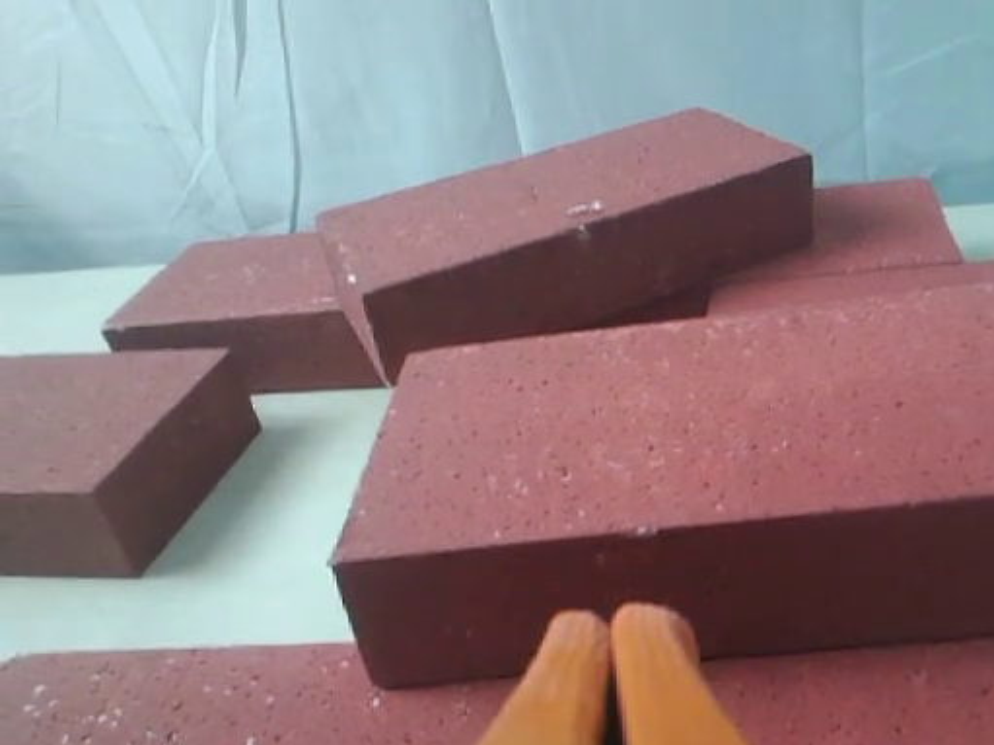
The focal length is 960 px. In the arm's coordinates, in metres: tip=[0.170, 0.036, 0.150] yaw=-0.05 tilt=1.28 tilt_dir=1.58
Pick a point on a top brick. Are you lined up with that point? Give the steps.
Top brick: at (779, 448)
Going straight down, the gripper lands: below the picture
Offset right in the picture ≈ 0.035 m
Offset up in the picture ≈ 0.144 m
Picture right, in the arm's axes = (cos(yaw), sin(yaw)) = (cos(-0.05), sin(-0.05)) = (0.999, -0.050)
Picture up, in the arm's axes = (-sin(yaw), cos(yaw)) = (0.050, 0.999)
Move = offset right × picture right + offset up × picture up = 0.035 × (0.999, -0.050) + 0.144 × (0.050, 0.999) = (0.042, 0.142) m
New position = tip + move = (0.170, 0.036) + (0.042, 0.142) = (0.212, 0.178) m
Length of the move = √(0.042² + 0.142²) = 0.148 m
Lined up (within 0.02 m)? 0.148 ≥ 0.02, so no
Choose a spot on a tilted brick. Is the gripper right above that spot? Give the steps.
Tilted brick: at (567, 234)
Going straight down, the gripper lands: below the picture
Offset right in the picture ≈ -0.040 m
Offset up in the picture ≈ 0.330 m
Picture right, in the arm's axes = (cos(yaw), sin(yaw)) = (cos(-0.05), sin(-0.05)) = (0.999, -0.050)
Picture up, in the arm's axes = (-sin(yaw), cos(yaw)) = (0.050, 0.999)
Move = offset right × picture right + offset up × picture up = -0.040 × (0.999, -0.050) + 0.330 × (0.050, 0.999) = (-0.023, 0.332) m
New position = tip + move = (0.170, 0.036) + (-0.023, 0.332) = (0.147, 0.368) m
Length of the move = √((-0.023)² + 0.332²) = 0.333 m
Lined up (within 0.02 m)? 0.333 ≥ 0.02, so no
